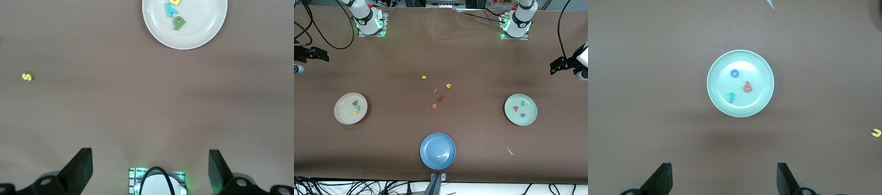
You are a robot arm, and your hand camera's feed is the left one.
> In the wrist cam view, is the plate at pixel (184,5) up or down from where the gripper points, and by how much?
208 mm up.
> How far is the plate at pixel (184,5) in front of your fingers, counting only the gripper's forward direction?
About 341 mm.
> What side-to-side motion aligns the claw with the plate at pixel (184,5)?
60 mm to the right.
